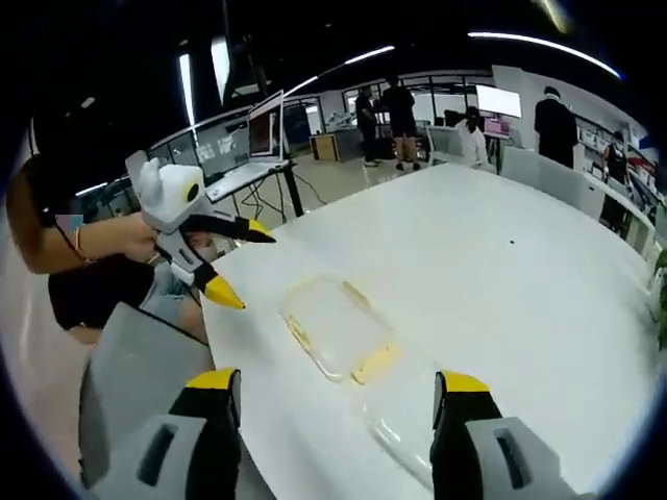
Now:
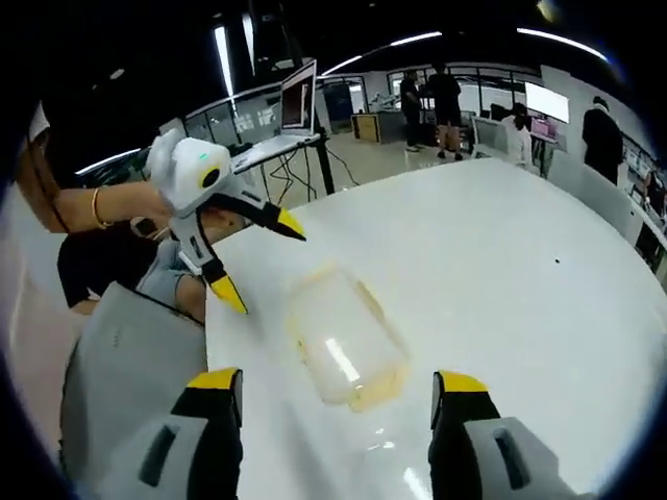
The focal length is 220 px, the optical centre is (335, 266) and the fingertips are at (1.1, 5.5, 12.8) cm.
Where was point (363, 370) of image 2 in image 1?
[359, 350]
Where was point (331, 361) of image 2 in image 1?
[331, 348]
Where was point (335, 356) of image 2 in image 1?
[333, 344]
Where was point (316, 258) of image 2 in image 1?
[302, 268]
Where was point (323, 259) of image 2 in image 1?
[308, 269]
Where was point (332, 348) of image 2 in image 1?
[330, 338]
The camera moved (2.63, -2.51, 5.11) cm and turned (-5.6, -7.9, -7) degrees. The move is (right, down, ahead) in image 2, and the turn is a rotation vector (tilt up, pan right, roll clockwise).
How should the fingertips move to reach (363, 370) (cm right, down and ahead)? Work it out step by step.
Same point in image 1: (359, 350)
Lens distortion: too large to triangulate
Depth by eye ~ 21.4 cm
Right of the camera ~ 3.0 cm
Down from the camera ~ 11.1 cm
From the fingertips = (right, down, depth) - fingertips = (3.0, 11.1, 21.4) - (1.1, 5.5, 12.8) = (1.9, 5.6, 8.6) cm
Between the fingers? no
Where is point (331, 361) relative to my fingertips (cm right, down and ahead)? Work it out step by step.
Same point in image 1: (331, 348)
Lens distortion: too large to triangulate
Depth by eye ~ 22.7 cm
Right of the camera ~ -0.4 cm
Down from the camera ~ 10.6 cm
From the fingertips = (right, down, depth) - fingertips = (-0.4, 10.6, 22.7) - (1.1, 5.5, 12.8) = (-1.5, 5.1, 9.9) cm
Between the fingers? no
